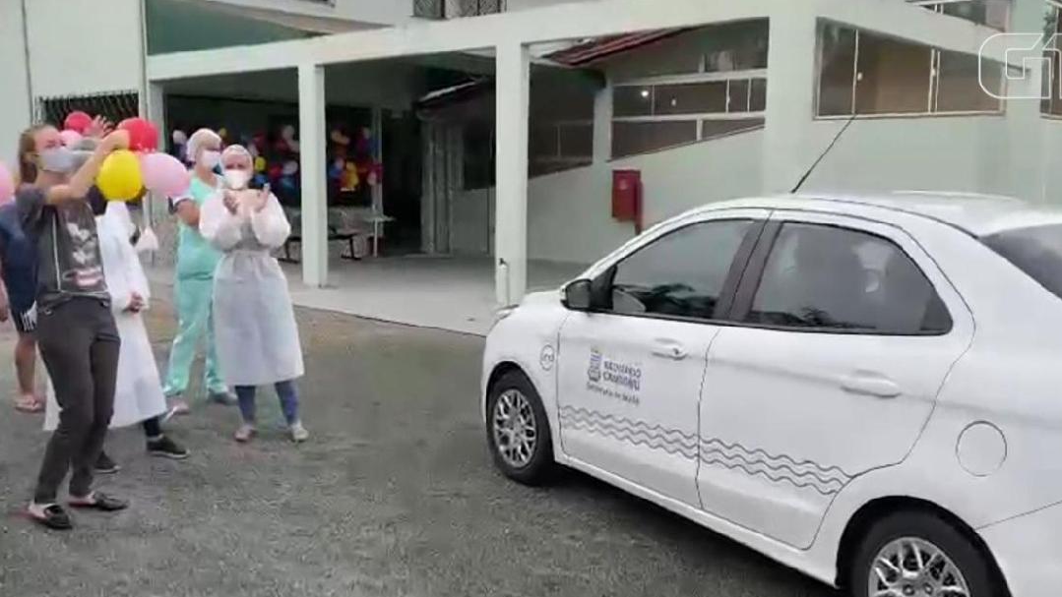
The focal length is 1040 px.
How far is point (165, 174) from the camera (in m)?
5.328
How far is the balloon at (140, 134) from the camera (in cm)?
571.9
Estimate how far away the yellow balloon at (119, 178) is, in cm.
475.0
